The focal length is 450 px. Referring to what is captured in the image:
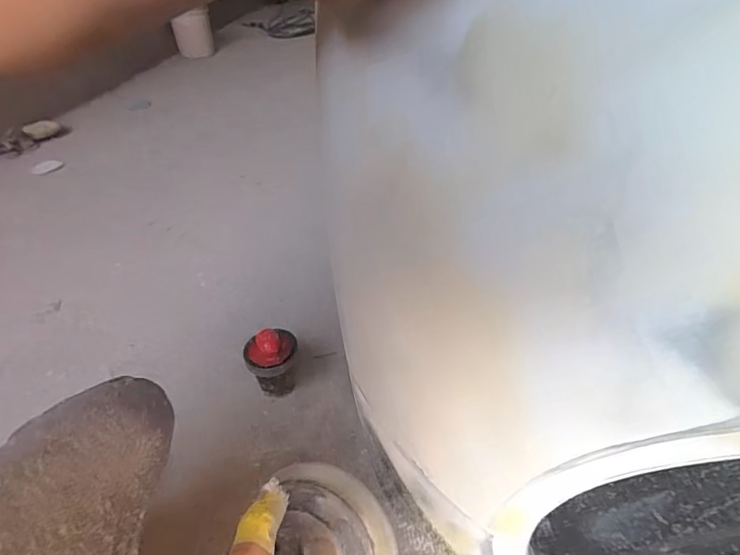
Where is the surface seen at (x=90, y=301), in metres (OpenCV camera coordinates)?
(-0.694, 0.059, 1.122)

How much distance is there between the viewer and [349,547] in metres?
0.287

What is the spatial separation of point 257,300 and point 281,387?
0.306 m

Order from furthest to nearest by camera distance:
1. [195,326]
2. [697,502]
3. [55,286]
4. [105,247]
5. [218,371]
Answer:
[105,247] → [55,286] → [195,326] → [218,371] → [697,502]

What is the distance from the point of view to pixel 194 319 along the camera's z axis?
42.40 inches

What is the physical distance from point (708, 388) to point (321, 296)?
38.48 inches

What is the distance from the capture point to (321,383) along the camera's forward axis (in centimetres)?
89.6

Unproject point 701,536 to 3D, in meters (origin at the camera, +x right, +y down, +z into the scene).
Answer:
(0.118, 0.092, 0.160)

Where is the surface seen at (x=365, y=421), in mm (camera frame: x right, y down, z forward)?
(-3, 97, 302)

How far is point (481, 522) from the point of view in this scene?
0.739 ft

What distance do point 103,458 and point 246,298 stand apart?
745mm

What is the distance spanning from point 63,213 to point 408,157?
66.41 inches

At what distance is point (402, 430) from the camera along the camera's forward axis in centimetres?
25.2

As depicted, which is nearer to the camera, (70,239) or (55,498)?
(55,498)

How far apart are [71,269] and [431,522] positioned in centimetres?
132.0

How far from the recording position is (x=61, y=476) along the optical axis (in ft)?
1.276

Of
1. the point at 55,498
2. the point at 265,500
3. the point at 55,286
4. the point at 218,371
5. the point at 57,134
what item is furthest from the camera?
the point at 57,134

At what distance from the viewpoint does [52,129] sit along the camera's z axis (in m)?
1.832

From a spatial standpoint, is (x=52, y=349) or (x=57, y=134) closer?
(x=52, y=349)

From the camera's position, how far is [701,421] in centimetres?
12.9

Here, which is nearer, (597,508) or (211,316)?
(597,508)

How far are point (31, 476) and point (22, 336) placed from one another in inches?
32.74

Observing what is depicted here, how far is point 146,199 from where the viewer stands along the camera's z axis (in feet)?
5.044
